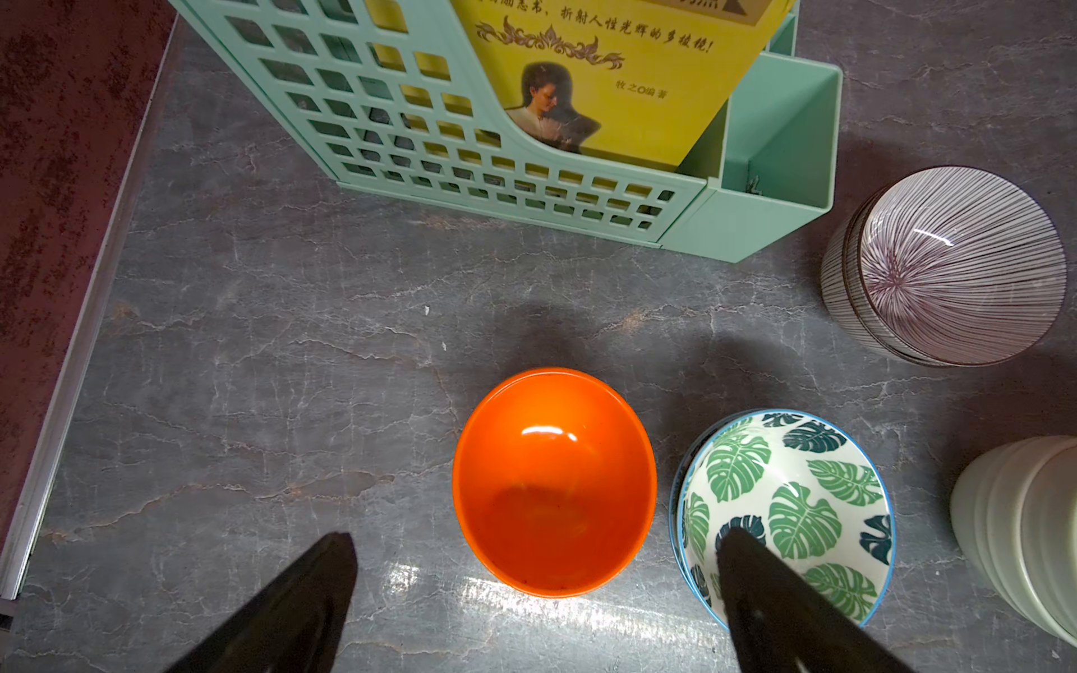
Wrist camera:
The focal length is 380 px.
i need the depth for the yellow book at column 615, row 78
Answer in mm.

173 mm

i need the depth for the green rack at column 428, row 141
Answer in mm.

225 mm

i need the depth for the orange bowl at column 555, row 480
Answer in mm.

247 mm

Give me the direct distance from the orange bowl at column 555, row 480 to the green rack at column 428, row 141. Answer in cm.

21.2 cm

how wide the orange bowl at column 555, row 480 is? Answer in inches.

4.3 in

